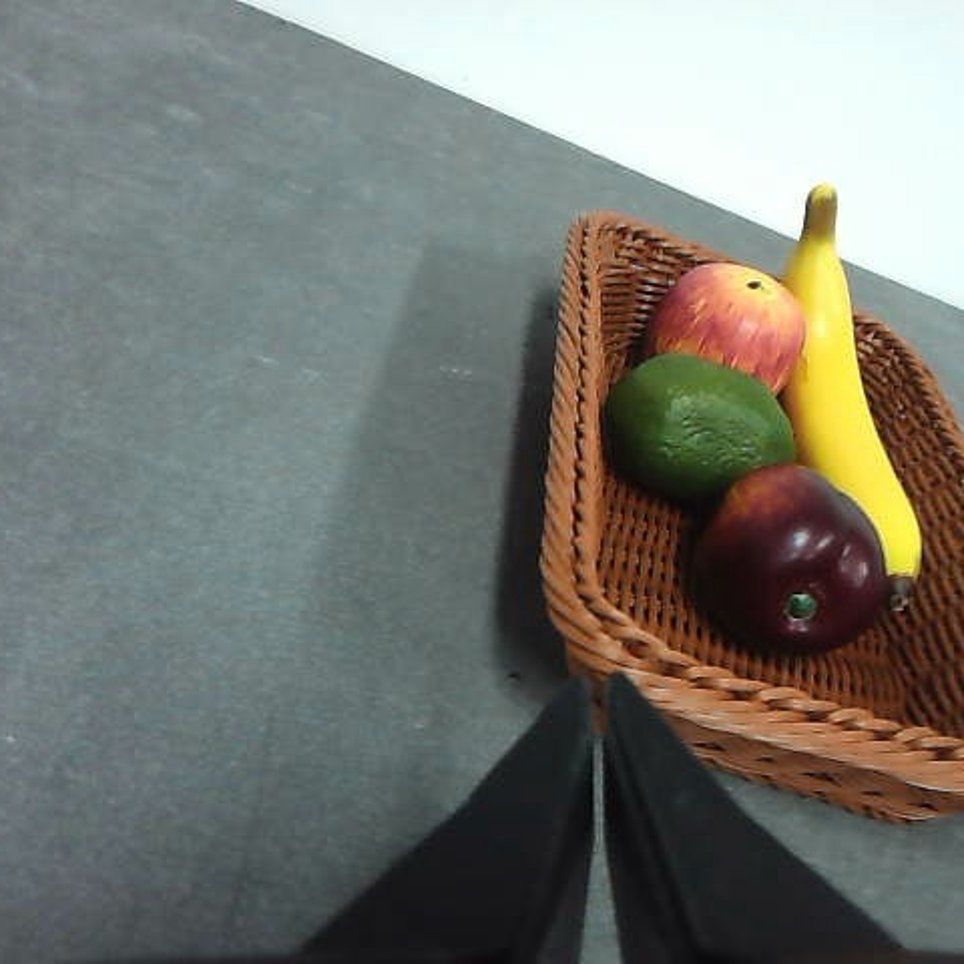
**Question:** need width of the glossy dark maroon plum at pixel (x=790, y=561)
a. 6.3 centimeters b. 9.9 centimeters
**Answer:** a.

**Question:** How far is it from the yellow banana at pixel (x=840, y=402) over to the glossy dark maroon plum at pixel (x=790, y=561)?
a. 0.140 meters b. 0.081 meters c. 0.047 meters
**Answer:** a.

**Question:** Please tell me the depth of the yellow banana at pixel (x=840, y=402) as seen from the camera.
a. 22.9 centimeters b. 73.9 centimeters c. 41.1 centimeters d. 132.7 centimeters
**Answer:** c.

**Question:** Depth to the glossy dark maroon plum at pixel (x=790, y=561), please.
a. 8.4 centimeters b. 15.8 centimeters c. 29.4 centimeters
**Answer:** c.

